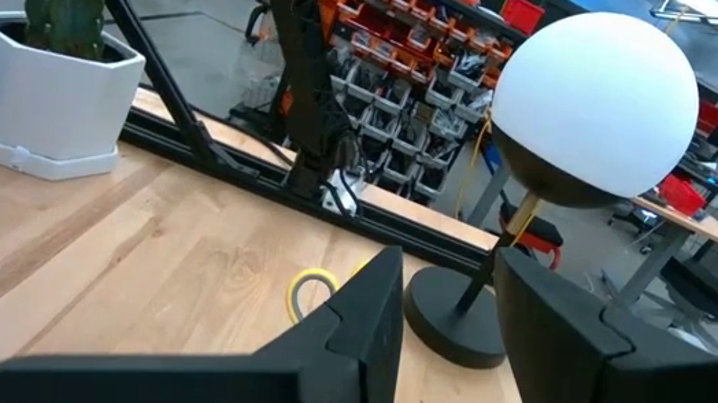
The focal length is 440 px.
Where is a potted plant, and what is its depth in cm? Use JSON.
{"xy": [62, 71], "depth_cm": 42.5}
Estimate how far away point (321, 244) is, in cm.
59.0
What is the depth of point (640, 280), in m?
2.864
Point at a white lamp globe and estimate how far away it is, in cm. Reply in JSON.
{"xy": [598, 98], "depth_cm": 39.6}
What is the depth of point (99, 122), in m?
0.480
